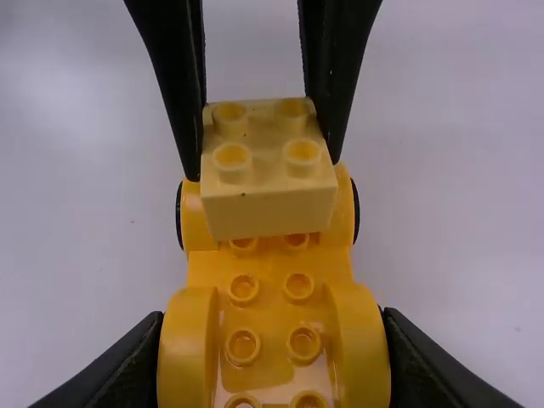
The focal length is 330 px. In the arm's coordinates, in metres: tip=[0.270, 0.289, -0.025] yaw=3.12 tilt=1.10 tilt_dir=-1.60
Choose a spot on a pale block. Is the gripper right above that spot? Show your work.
Pale block: pixel (269, 175)
Spot straight below the gripper: (275, 330)
Error right in the picture ≈ -0.003 m
Error up in the picture ≈ 0.027 m
Picture right, in the arm's axes = (cos(yaw), sin(yaw)) = (cos(3.12), sin(3.12)) = (-1.000, 0.022)
Picture up, in the arm's axes = (-sin(yaw), cos(yaw)) = (-0.022, -1.000)
Move = error right × picture right + error up × picture up = -0.003 × (-1.000, 0.022) + 0.027 × (-0.022, -1.000) = (0.002, -0.027) m
Goal = tip + move = (0.270, 0.289) + (0.002, -0.027) = (0.272, 0.262) m
Length of the move = √(0.002² + (-0.027)²) = 0.027 m
Lined up (within 0.02 m)? 0.027 ≥ 0.02, so no
